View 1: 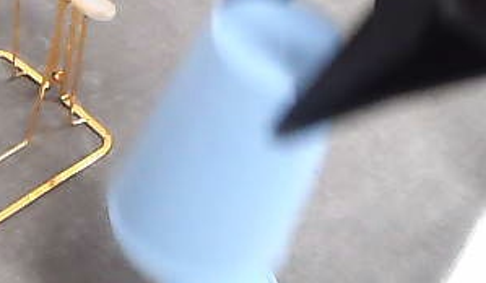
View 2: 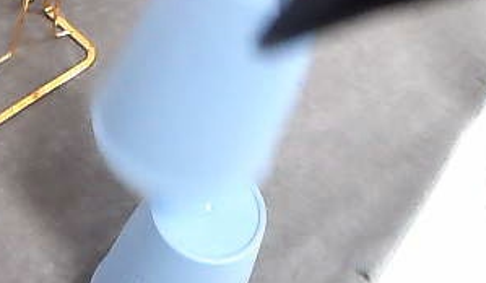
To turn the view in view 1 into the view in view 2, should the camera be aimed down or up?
Down.
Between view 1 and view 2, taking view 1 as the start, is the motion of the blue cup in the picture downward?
No.
